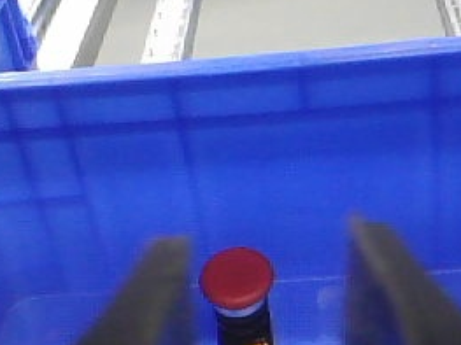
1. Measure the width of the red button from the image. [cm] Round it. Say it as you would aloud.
Four centimetres
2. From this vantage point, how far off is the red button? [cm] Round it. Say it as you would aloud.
Forty-five centimetres
